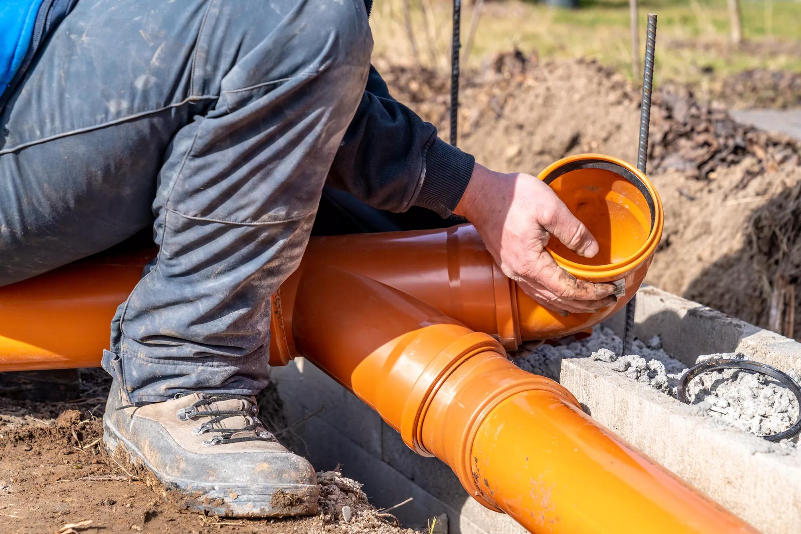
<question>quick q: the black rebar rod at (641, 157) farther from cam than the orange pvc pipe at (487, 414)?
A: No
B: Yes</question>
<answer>B</answer>
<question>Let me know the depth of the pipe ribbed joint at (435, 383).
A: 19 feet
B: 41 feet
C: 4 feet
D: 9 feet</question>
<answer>C</answer>
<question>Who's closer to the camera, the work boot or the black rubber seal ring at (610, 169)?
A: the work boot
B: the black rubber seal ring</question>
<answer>A</answer>
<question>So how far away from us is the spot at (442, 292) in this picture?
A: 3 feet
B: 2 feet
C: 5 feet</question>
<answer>C</answer>
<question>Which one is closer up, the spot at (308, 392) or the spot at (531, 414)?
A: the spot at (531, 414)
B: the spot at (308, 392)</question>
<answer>A</answer>
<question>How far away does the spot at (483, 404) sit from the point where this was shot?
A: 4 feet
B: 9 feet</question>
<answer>A</answer>
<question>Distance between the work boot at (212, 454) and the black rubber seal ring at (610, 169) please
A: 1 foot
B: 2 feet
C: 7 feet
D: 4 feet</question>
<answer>B</answer>
